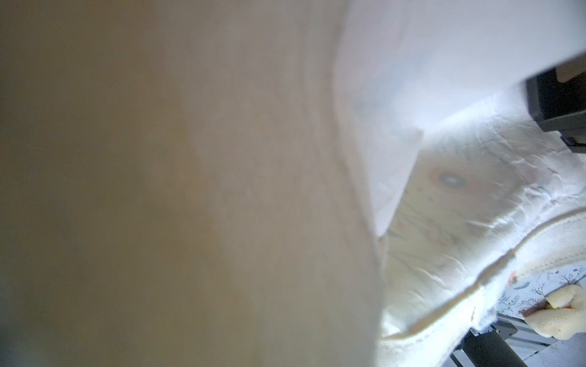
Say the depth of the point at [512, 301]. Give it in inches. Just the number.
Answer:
13.7
